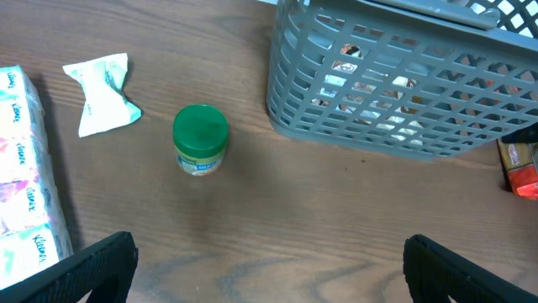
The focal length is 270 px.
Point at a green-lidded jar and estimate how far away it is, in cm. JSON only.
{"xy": [200, 137], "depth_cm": 32.3}
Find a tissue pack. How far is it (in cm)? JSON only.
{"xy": [20, 168], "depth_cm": 28.8}
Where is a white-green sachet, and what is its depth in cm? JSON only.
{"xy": [103, 93], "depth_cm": 35.9}
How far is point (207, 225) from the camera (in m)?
0.359
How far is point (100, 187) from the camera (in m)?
0.347
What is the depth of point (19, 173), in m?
0.286
